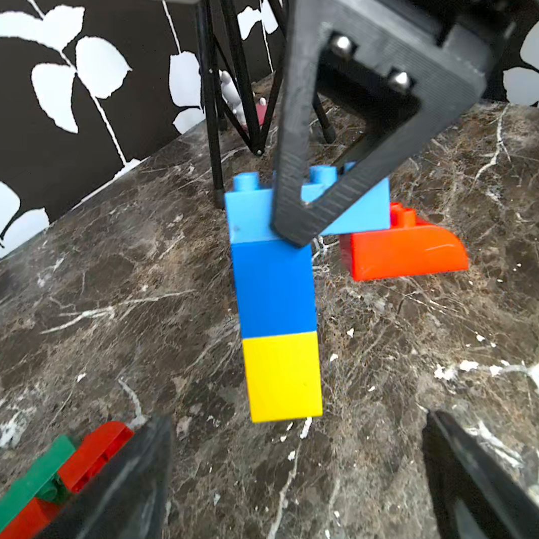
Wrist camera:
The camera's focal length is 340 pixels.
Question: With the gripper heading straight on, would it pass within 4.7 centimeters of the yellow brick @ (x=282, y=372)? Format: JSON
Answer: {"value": true}

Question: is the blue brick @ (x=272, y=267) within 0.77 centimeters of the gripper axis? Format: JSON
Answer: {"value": false}

